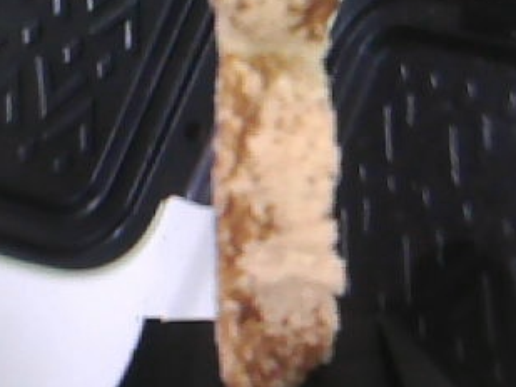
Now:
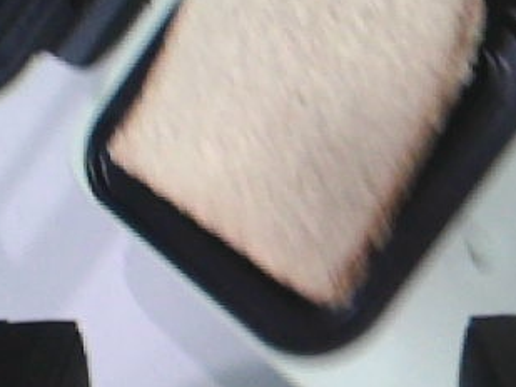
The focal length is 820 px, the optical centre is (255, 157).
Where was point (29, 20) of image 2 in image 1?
[147, 161]
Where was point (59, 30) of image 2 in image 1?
[181, 170]
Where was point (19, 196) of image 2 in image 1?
hidden
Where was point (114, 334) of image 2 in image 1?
out of view
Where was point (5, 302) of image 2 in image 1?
out of view
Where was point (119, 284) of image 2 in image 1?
out of view
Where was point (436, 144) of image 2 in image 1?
out of view
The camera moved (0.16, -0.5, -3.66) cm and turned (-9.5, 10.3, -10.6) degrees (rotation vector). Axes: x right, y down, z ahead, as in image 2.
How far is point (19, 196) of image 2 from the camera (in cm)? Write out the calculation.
In image 1: hidden, so can't triangulate
Depth: about 39.1 cm
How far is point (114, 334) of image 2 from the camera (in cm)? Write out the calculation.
In image 1: out of view, so can't triangulate
Depth: about 34.8 cm
